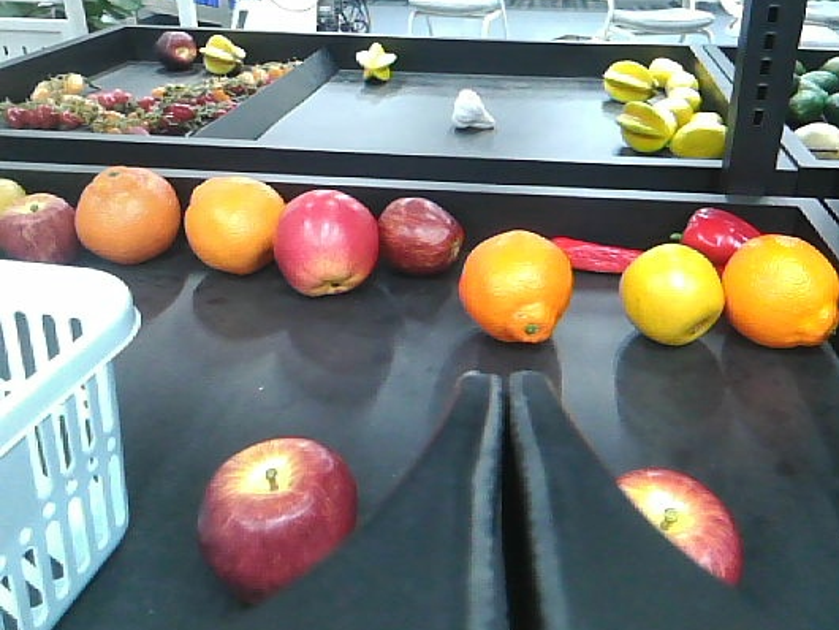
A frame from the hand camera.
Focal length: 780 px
### If I push the basket @ (68, 317) from its left side, will it move away from the centre or toward the centre of the photo?
toward the centre

### If the dark apple @ (279, 507) is the target, is a rightward correction in the camera view the wrong move?
yes

### To move the dark apple @ (279, 507) off the picture by the shortest route, should it be slid left or right?
left

